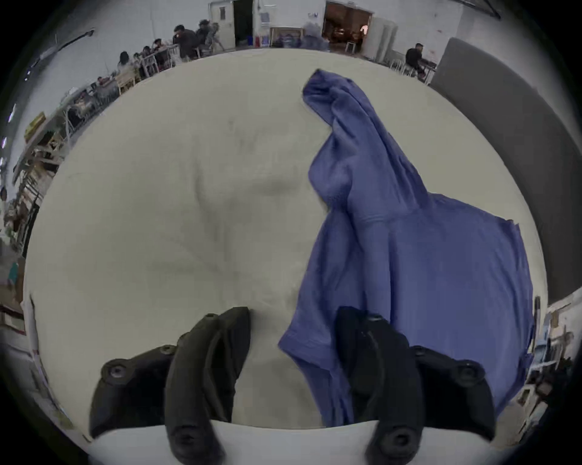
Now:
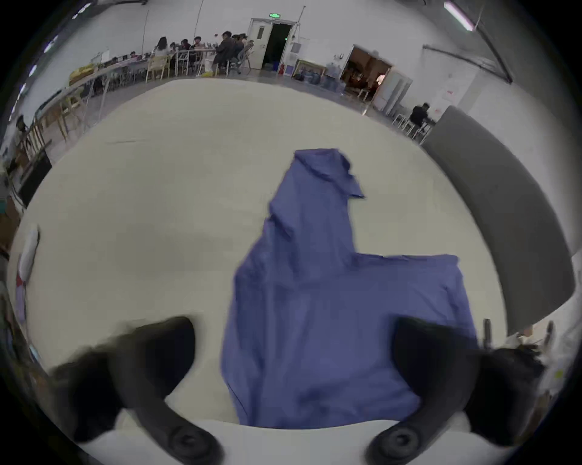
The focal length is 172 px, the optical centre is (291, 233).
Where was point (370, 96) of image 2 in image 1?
[358, 47]
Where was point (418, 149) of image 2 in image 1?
[428, 88]
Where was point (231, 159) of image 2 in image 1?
[172, 136]
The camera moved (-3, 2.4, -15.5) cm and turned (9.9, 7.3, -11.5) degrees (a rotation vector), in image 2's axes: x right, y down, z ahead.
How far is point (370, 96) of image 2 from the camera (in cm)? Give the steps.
In image 1: (358, 47)
Lens distortion: too large to triangulate
Depth by eye ~ 482.1 cm
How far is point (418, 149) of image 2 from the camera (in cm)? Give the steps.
In image 1: (428, 88)
Lens distortion: too large to triangulate
Depth by eye ~ 105.2 cm
